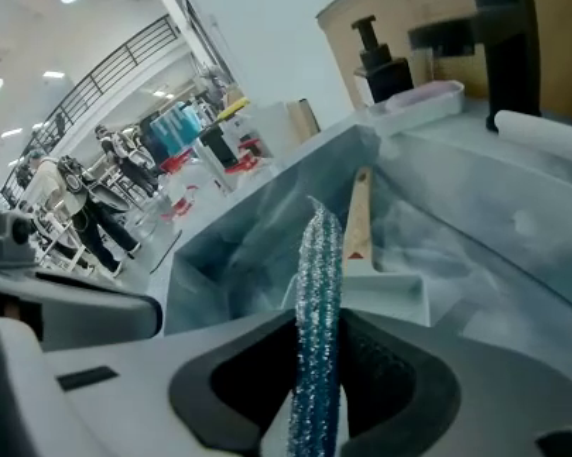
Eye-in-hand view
How far is the pan at (389, 294) from point (218, 254), in m? Number only.
Answer: 0.249
Depth check: which is nearer the camera, point (417, 178) or the scrubber at (319, 263)?
Answer: scrubber at (319, 263)
What distance separates point (157, 143) from the scrubber at (319, 263), in m? Number only.
Answer: 2.897
Which one is deeper in the image, point (218, 254) or the pan at (389, 294)?
Answer: point (218, 254)
Where along the depth axis is point (157, 143), counting from the camera, in m? Number only.
Answer: 2.309
How far into the scene is point (197, 261), counting from the camera, in m? Number only.
Answer: 0.325
Can you tell if point (314, 157) is closer to the camera than point (273, 74)? (Y/N)
Answer: Y
